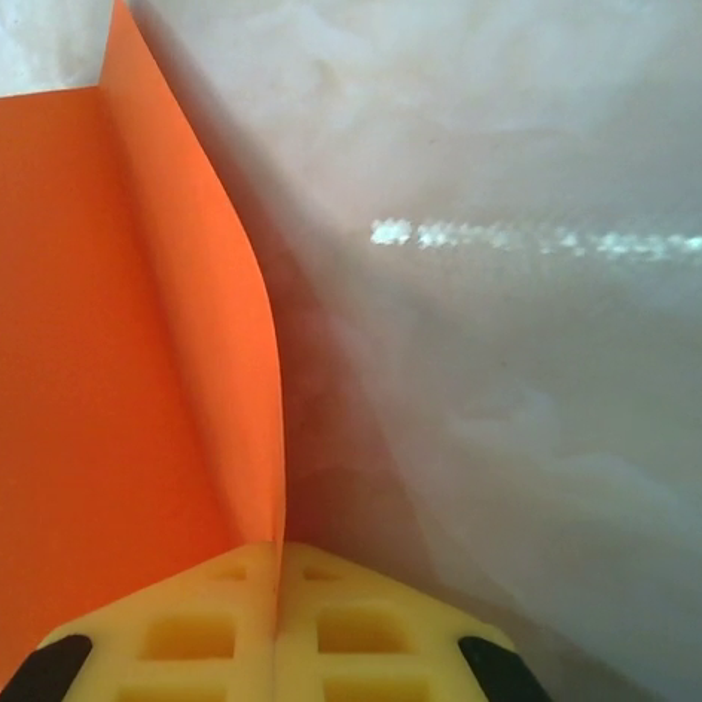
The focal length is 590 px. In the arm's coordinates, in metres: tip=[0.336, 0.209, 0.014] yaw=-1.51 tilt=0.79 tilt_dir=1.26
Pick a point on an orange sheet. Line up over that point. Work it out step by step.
Orange sheet: at (42, 408)
Going straight down, the gripper lands at: (296, 562)
Gap right in the picture ≈ -0.027 m
Gap up in the picture ≈ 0.027 m
Picture right, in the arm's axes = (cos(yaw), sin(yaw)) = (cos(-1.51), sin(-1.51)) = (0.061, -0.998)
Picture up, in the arm's axes = (-sin(yaw), cos(yaw)) = (0.998, 0.061)
Move = gap right × picture right + gap up × picture up = -0.027 × (0.061, -0.998) + 0.027 × (0.998, 0.061) = (0.025, 0.029) m
Goal = tip + move = (0.336, 0.209) + (0.025, 0.029) = (0.361, 0.238) m
Distance to move = √(0.025² + 0.029²) = 0.038 m
Lined up to begin with (within 0.02 m)? 0.038 ≥ 0.02, so no
